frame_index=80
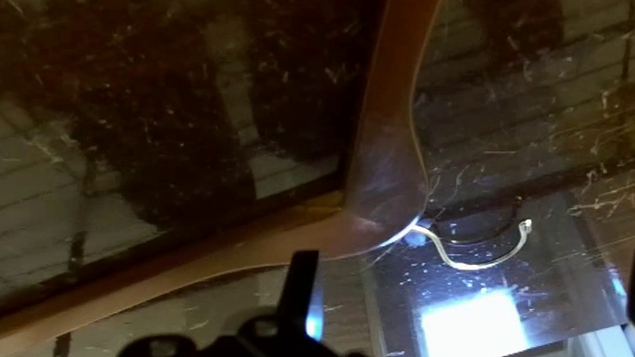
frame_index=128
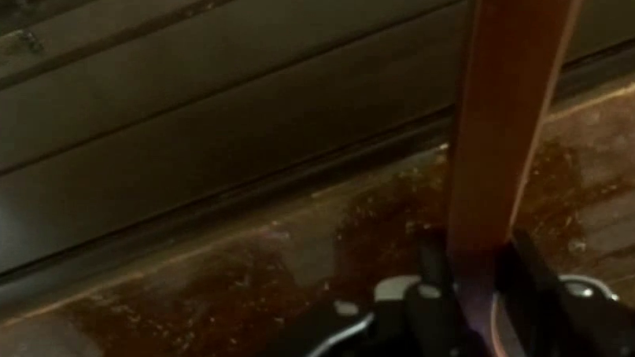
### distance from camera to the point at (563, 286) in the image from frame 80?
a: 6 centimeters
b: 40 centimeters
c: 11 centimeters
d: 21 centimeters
b: 40 centimeters

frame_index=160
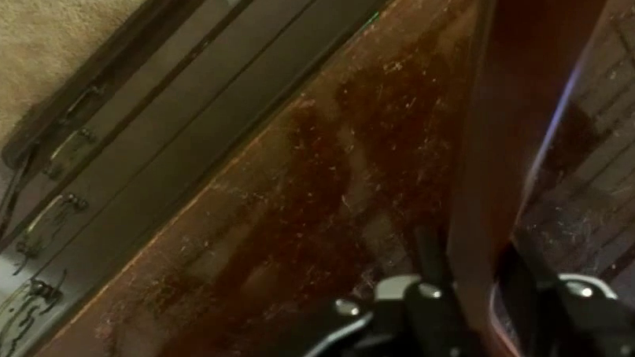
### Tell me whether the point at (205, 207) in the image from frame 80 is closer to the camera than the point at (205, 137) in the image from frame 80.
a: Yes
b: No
b: No

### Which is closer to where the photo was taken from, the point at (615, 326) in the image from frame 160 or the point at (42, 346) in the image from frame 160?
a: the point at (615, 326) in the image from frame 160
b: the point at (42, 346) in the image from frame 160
a: the point at (615, 326) in the image from frame 160

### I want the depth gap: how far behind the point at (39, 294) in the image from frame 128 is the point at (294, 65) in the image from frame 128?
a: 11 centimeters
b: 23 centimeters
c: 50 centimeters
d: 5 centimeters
a: 11 centimeters

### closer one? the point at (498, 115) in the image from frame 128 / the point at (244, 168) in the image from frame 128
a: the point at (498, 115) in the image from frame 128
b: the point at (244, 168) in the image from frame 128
a: the point at (498, 115) in the image from frame 128

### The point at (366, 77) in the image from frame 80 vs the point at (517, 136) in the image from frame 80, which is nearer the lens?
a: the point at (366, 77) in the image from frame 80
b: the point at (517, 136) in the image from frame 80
a: the point at (366, 77) in the image from frame 80

